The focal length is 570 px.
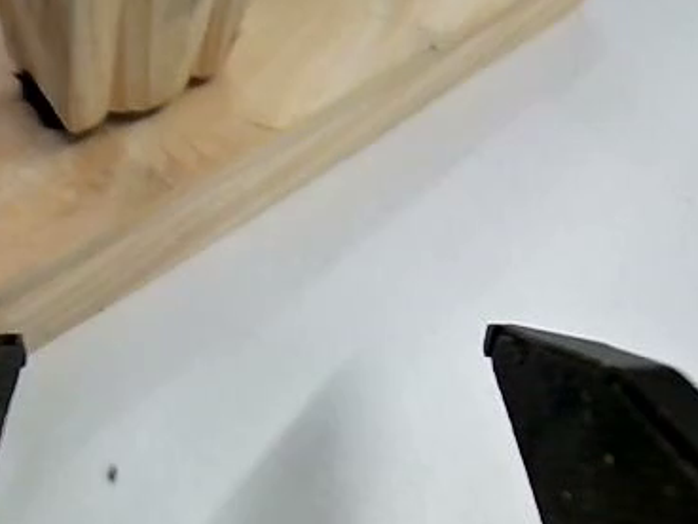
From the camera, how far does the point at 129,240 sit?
113 mm

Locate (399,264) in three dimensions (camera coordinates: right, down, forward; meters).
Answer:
(0.012, 0.001, 0.150)

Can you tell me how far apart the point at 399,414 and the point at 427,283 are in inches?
1.41

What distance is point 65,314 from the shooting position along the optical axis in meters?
0.112

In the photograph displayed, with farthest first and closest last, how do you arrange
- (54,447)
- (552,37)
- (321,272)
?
(552,37)
(321,272)
(54,447)

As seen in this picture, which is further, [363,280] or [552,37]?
[552,37]

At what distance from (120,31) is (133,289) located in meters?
0.054

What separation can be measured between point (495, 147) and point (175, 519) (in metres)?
0.137

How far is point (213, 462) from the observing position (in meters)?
0.112

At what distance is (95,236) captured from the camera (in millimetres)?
105

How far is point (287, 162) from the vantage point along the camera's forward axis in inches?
5.62

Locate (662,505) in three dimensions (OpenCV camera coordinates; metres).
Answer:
(0.032, 0.025, 0.064)

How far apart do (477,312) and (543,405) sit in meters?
0.066

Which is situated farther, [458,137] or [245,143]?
[458,137]

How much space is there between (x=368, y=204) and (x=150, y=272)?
0.196ft

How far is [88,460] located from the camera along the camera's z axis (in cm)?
10.3

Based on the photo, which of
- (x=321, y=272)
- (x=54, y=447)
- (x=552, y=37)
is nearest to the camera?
(x=54, y=447)

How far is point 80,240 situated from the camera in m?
0.103

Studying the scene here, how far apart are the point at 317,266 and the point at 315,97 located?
0.136ft

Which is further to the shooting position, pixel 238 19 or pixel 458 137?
pixel 458 137

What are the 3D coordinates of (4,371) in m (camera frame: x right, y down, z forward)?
(-0.053, 0.017, 0.082)

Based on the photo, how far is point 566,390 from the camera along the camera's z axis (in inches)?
3.19

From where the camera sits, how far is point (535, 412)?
89mm
